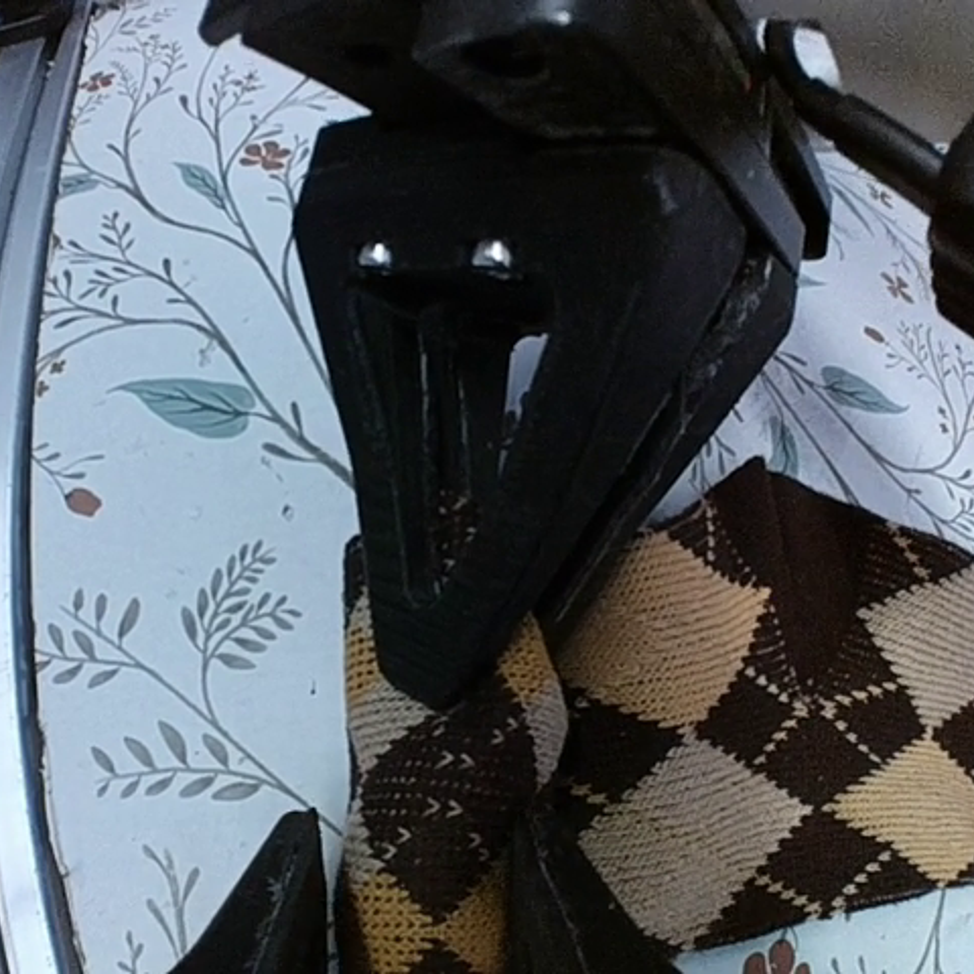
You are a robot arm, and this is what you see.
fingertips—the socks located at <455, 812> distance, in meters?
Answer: 0.014 m
